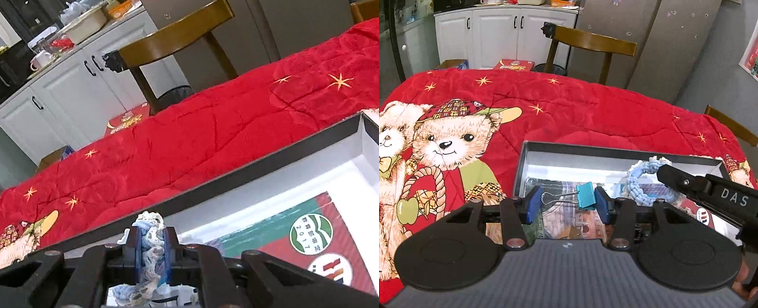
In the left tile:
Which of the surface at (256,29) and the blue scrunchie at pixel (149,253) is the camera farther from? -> the surface at (256,29)
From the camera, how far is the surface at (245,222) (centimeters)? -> around 18.7 centimeters
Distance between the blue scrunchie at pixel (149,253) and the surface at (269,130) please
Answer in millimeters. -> around 185 millimeters
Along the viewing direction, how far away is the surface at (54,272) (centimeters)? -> around 7.1 centimeters
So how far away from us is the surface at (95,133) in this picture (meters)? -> around 1.749 meters
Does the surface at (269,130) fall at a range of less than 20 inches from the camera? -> yes
